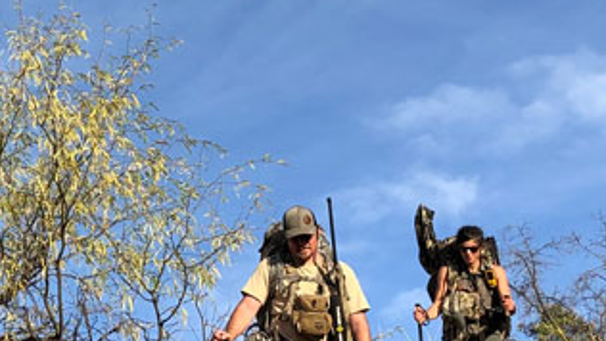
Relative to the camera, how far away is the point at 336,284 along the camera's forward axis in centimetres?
735

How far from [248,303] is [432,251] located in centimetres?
300

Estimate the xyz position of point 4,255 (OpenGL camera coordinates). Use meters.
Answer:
(-3.14, -0.90, -11.43)

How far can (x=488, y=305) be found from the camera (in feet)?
30.6

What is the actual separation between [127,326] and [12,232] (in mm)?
1572

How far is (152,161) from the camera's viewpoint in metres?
11.9

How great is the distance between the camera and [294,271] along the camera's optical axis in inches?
287

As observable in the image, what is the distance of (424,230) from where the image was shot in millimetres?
9939

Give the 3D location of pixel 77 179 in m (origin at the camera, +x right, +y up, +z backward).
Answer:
(-2.33, -0.09, -11.30)

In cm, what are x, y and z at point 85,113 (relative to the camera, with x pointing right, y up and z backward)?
(-228, 59, -1146)

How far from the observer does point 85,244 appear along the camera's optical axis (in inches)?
449

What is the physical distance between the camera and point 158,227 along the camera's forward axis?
467 inches

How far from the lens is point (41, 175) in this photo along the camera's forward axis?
11.4m

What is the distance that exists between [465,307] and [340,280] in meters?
2.27

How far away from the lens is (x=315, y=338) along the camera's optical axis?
712cm
